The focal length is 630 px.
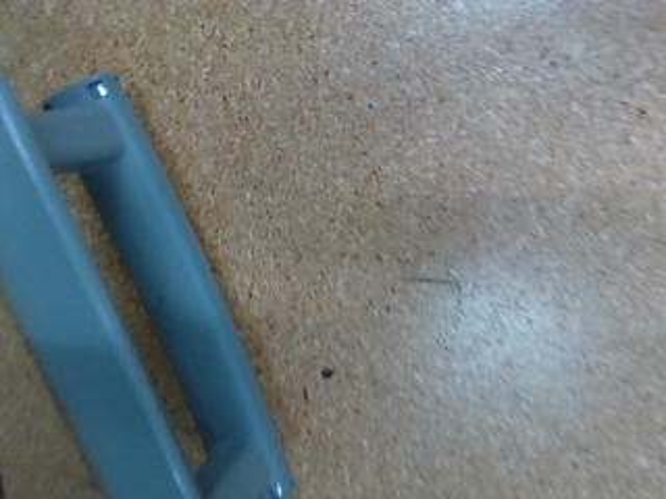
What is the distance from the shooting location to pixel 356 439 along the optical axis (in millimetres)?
207

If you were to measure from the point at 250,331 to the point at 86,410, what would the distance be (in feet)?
0.212

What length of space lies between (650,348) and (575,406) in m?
0.028

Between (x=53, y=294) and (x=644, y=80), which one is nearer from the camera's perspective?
(x=53, y=294)

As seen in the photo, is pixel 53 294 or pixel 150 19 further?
pixel 150 19

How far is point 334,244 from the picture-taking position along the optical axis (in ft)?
0.630

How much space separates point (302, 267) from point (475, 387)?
6.5 cm

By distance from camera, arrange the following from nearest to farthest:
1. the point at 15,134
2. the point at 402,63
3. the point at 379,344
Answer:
the point at 15,134 < the point at 402,63 < the point at 379,344

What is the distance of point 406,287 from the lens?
19.2 centimetres

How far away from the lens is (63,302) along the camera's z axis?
14.0 centimetres

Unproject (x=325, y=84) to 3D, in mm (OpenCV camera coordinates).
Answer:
(-5, -47, 181)

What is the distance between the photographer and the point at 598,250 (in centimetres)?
18.0

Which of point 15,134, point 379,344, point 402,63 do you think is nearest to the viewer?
point 15,134

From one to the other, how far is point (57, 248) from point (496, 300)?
0.391 ft

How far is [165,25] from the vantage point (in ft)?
0.604

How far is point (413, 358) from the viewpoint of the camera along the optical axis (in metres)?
0.197

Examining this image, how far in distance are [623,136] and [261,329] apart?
12.0cm

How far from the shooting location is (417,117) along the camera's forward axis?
0.587 ft

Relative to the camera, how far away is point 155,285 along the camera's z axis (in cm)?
18.2

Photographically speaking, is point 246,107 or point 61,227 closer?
point 61,227

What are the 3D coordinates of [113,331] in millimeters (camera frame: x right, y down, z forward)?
(-51, 18, 141)

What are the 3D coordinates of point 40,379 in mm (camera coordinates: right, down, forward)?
(-104, 45, 220)

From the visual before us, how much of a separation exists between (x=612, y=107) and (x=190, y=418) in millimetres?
161
